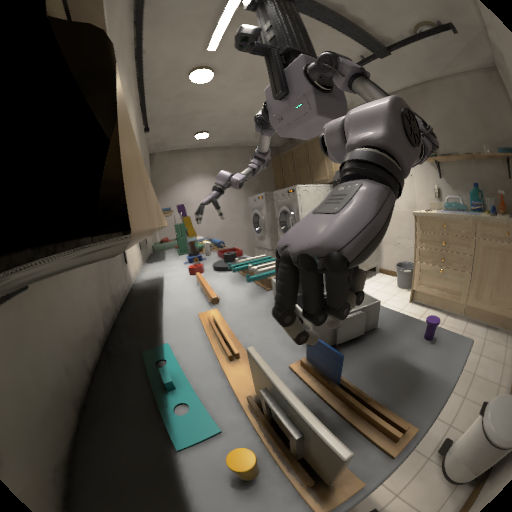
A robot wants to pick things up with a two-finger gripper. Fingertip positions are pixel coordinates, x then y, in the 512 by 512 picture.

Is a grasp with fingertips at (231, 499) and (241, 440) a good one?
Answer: Yes

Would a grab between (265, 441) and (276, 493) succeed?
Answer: No

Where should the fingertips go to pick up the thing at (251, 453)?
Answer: [[222, 479], [270, 458]]

